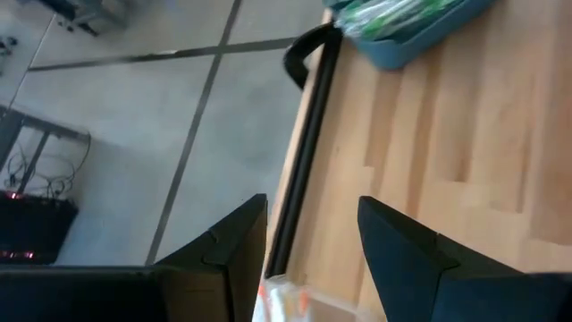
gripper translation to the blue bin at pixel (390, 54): Right by 11 cm, up by 6 cm and forward by 27 cm.
